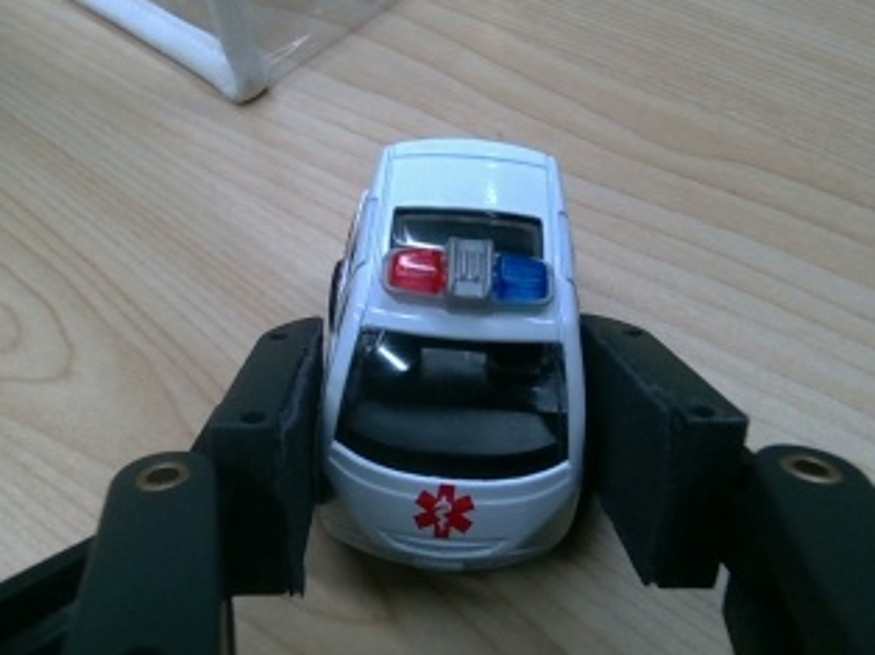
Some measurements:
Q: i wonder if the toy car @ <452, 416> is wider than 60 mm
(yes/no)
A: No
